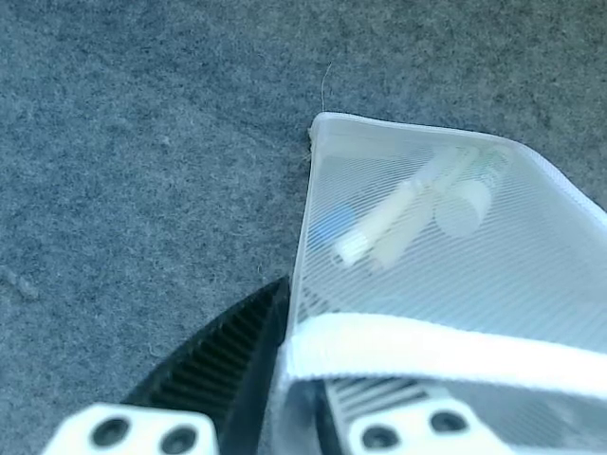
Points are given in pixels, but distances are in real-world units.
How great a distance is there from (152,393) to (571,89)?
0.29m

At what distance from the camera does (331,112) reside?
262 millimetres

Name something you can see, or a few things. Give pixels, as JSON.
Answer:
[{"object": "translucent pouch", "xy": [455, 275]}]

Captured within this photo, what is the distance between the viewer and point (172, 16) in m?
0.26

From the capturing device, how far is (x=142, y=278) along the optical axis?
259 millimetres

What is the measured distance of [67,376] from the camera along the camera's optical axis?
256 mm

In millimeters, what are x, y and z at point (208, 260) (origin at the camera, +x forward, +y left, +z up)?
(260, 59, -21)

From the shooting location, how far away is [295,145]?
0.858 ft

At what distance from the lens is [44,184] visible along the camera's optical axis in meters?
0.26

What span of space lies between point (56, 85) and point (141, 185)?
0.08 metres

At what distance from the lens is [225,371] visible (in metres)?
0.09

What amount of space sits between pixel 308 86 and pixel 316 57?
0.02 metres

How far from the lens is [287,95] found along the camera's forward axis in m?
0.26

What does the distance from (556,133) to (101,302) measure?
294 millimetres

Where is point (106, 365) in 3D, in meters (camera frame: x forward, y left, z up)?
(0.257, 0.119, -0.083)
